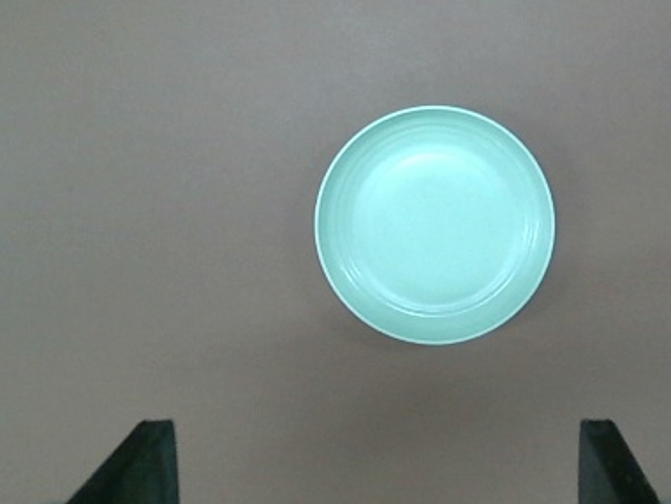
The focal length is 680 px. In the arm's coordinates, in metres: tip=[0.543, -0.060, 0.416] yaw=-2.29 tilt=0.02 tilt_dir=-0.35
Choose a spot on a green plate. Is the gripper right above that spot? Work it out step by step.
Green plate: pixel (435, 208)
Going straight down, the gripper lands at: (414, 214)
Gap right in the picture ≈ 0.018 m
Gap up in the picture ≈ 0.005 m
Picture right, in the arm's axes = (cos(yaw), sin(yaw)) = (cos(-2.29), sin(-2.29)) = (-0.659, -0.752)
Picture up, in the arm's axes = (-sin(yaw), cos(yaw)) = (0.752, -0.659)
Move = gap right × picture right + gap up × picture up = 0.018 × (-0.659, -0.752) + 0.005 × (0.752, -0.659) = (-0.008, -0.017) m
New position = tip + move = (0.543, -0.060) + (-0.008, -0.017) = (0.535, -0.077) m
Length of the move = √((-0.008)² + (-0.017)²) = 0.019 m
Lined up (within 0.02 m)? 0.019 < 0.02, so yes
